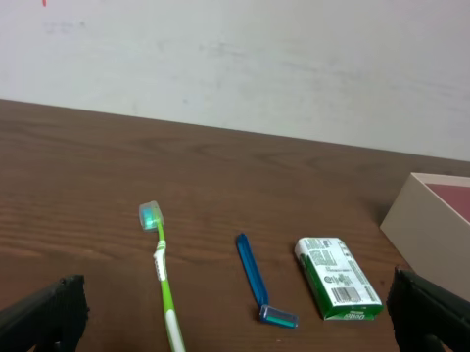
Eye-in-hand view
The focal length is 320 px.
What is the depth value of the blue razor? No need to be exact. Spell it out. Answer: Twenty-seven centimetres
What is the depth value of the green packet? No need to be exact. Spell it out. Answer: Twenty-nine centimetres
What is the depth value of the toothbrush at pixel (152, 219)? No need to be exact. Spell it out. Answer: Thirty-five centimetres
left shift needed to align gripper with the toothbrush at pixel (152, 219)? Return a boolean. Answer: True
What's the left-right and up-down distance between where the gripper is pointing and the blue razor? No need to be exact. Spell it out. Answer: Right four centimetres / down sixteen centimetres
